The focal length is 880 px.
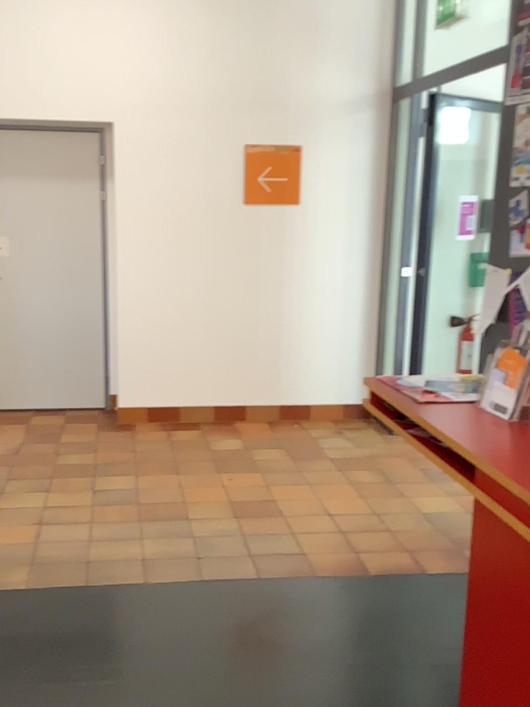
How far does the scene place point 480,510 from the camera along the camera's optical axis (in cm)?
262

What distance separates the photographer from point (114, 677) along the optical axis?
115 inches

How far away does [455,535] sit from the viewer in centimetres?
436

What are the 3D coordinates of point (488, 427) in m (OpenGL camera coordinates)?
(0.72, -0.24, -2.88)

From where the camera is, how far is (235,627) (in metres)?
3.30

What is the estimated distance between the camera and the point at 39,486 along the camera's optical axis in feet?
15.8

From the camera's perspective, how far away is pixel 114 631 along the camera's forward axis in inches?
128

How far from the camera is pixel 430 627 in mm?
3342

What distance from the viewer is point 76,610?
3.40 m

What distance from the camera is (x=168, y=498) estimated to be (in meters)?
4.72
